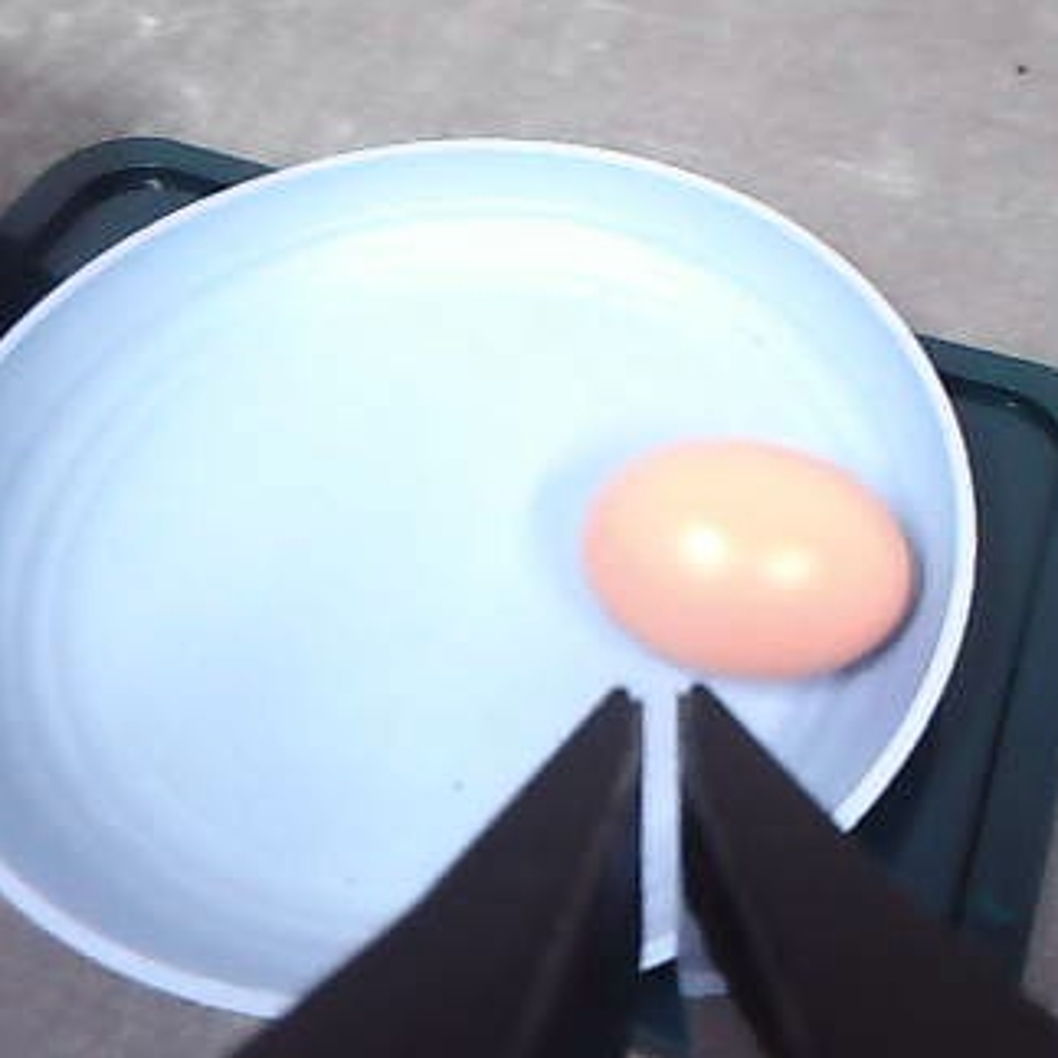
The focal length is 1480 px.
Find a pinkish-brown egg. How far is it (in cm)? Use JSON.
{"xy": [745, 558], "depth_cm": 26.5}
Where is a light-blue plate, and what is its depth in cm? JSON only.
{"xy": [244, 623], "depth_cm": 28.6}
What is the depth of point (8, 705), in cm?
26.5
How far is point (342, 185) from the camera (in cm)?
33.6
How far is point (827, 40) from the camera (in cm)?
41.4
